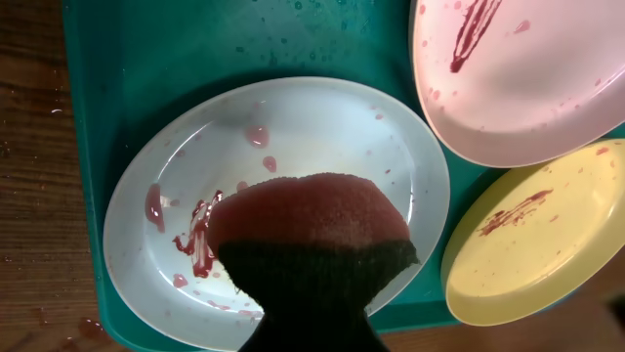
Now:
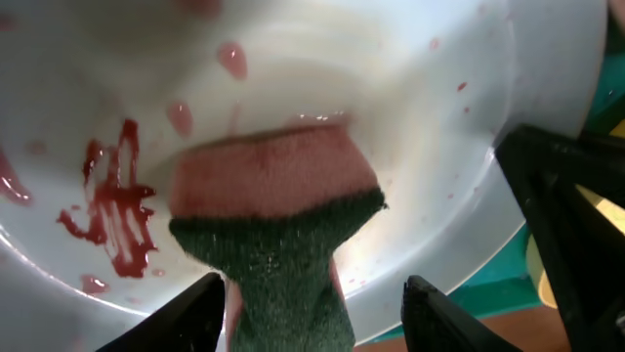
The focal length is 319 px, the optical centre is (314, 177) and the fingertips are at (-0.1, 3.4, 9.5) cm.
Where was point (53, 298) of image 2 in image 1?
[159, 287]
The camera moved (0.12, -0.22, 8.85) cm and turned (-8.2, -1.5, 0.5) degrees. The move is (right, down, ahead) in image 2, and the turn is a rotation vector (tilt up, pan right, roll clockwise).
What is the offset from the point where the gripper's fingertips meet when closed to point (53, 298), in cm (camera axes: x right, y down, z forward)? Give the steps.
Same point in image 1: (159, 287)
Lens distortion: small
With the camera's turn undone = (159, 287) rotated by (8.2, 1.5, -0.5) degrees = (175, 238)
Disparity in x = 175 - 53 = 122 px
Pixels from centre = 175 - 314 = -139 px
Depth = (focal length * move right - pixels from centre * move ahead) / disparity = (319 * 0.12 - (-139) * 8.85) / 122 = (38.28 - (-1230.15)) / 122 = 1268.43 / 122 = 10.4 cm
Right of the camera ~ -8.7 cm
Down from the camera ~ 4.0 cm
Offset = (right, down, depth) - fingertips = (-8.7, 4.0, 10.4) - (-0.1, 3.4, 9.5) = (-8.6, 0.6, 0.9) cm
Would the fingertips close on that exact spot? no
